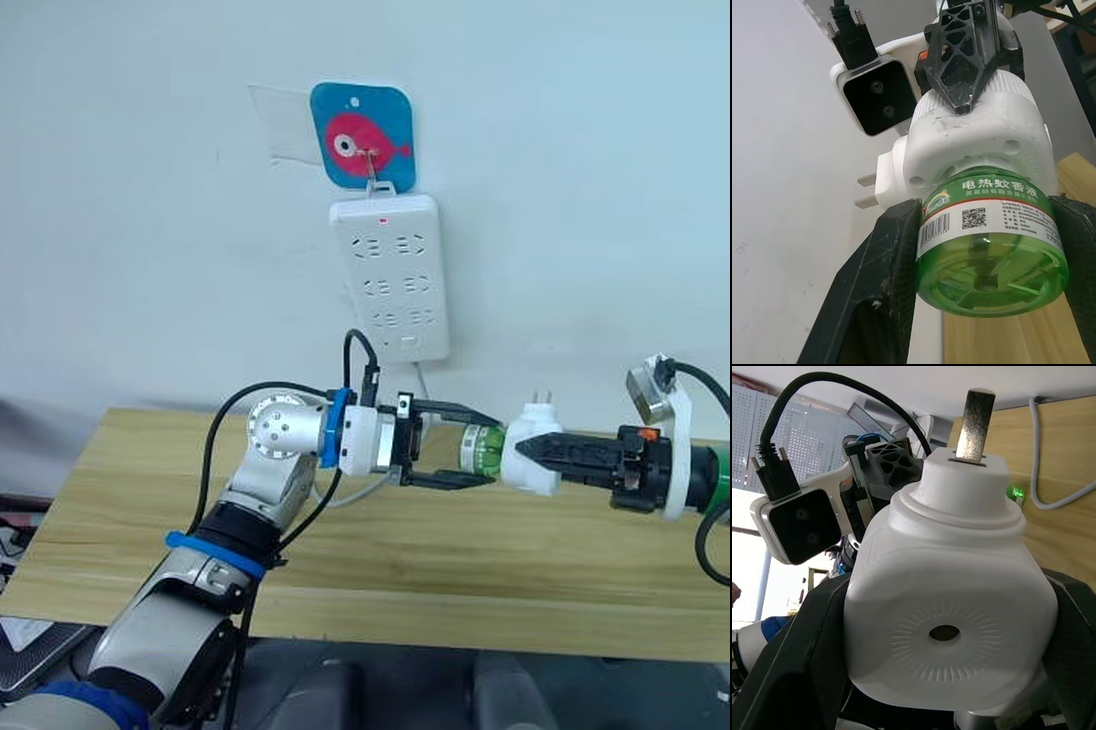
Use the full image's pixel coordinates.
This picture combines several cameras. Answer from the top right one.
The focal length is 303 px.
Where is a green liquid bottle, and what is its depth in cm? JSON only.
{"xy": [986, 249], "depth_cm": 6.9}
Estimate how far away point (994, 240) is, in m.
0.068
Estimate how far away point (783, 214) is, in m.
0.260
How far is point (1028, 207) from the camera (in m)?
0.076
